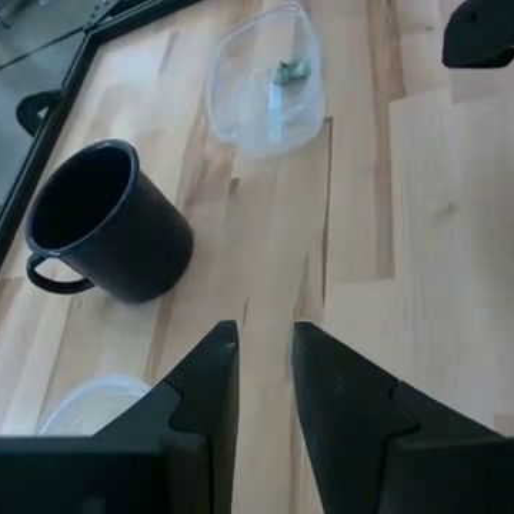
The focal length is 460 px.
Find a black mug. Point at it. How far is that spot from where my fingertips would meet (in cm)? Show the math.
Where the fingertips would meet: at (266, 342), depth ≈ 11.0 cm
Black mug: at (107, 226), depth ≈ 30.0 cm
Forward = object depth − fingertip depth = 30.0 − 11.0 = 19.0 cm
Right of the fingertips ≈ -8.5 cm
Down from the fingertips ≈ -4.2 cm
Total distance = √(forward² + right² + down²) = √(19.0² + (-8.5)² + (-4.2)²) = 21.2 cm
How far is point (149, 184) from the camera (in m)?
0.331
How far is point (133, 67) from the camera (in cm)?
58.7
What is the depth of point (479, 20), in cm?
18.9
